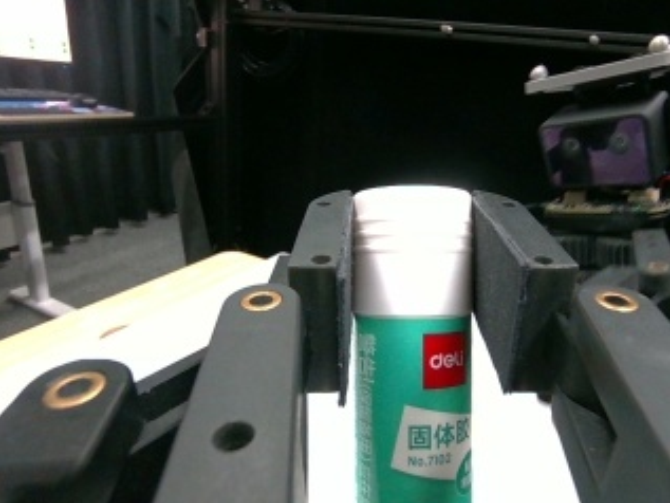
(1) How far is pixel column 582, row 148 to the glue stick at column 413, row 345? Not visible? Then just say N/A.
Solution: ~143 mm
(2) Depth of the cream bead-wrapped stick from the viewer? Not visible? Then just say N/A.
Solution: N/A
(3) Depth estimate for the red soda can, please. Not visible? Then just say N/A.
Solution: N/A
